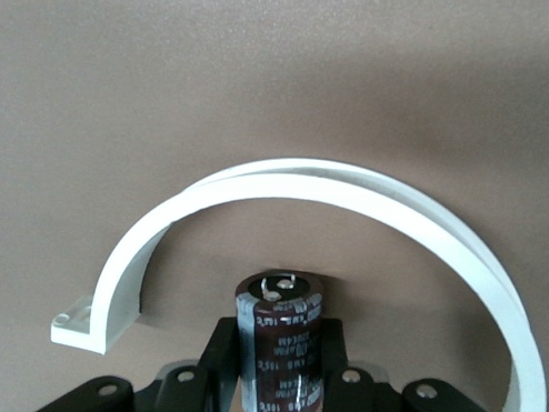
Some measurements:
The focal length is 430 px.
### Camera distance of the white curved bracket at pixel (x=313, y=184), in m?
0.122 m

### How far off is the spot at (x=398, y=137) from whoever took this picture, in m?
0.133 m

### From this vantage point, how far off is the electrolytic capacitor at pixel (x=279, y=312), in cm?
13.6 cm

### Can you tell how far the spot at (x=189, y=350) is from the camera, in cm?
19.2 cm

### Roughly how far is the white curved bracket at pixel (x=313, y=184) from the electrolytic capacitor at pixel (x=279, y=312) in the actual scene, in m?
0.043 m

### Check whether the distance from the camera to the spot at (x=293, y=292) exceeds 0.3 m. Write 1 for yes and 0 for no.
0

